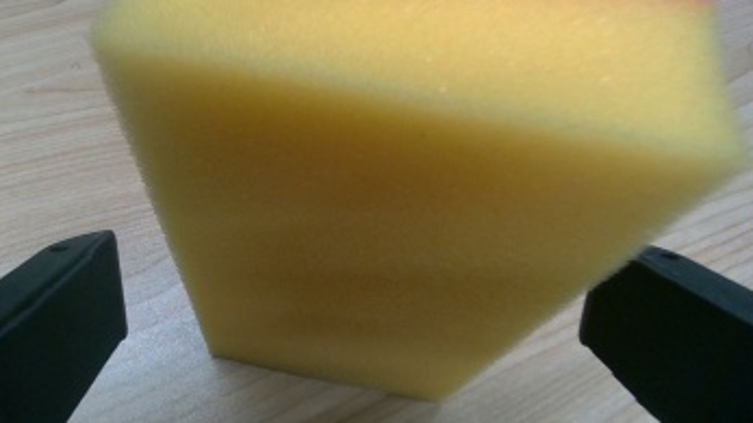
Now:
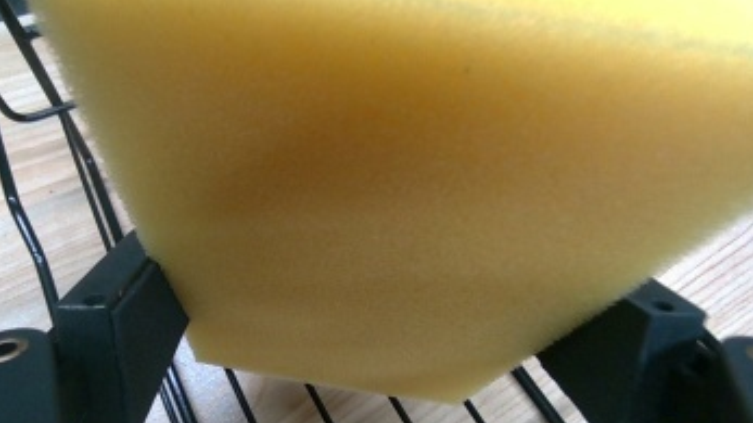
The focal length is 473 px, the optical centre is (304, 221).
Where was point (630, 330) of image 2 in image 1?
on the gripper
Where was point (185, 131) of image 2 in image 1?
moved
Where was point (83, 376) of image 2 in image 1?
on the gripper
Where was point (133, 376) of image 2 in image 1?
on the gripper
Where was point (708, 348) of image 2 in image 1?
on the gripper
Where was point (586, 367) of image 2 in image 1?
on the gripper
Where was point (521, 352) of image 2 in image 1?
on the gripper
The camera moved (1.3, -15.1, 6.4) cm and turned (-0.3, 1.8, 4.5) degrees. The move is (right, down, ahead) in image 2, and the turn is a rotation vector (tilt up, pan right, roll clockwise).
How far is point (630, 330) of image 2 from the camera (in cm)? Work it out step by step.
In image 1: it moves with the camera, so can't triangulate
Depth ≈ 7.1 cm
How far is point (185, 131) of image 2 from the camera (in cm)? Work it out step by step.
In image 1: it moved, so can't triangulate
Depth ≈ 4.3 cm
